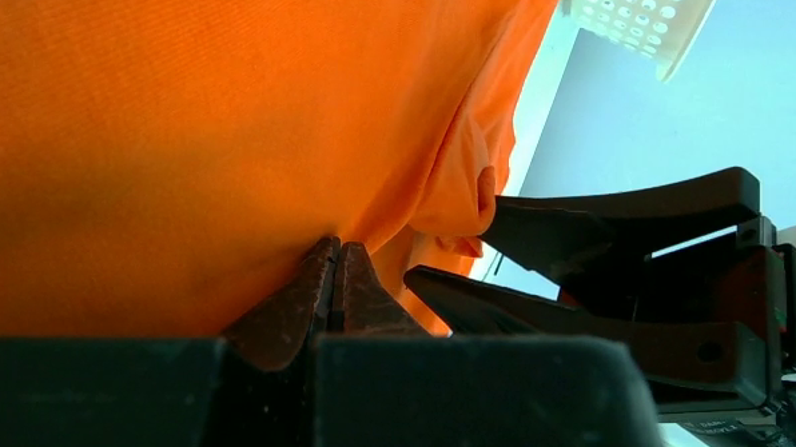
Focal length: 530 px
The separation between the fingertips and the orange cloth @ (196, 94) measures 80 mm.
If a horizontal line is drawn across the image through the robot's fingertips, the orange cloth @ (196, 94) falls above it.
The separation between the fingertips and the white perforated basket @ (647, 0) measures 318 mm.
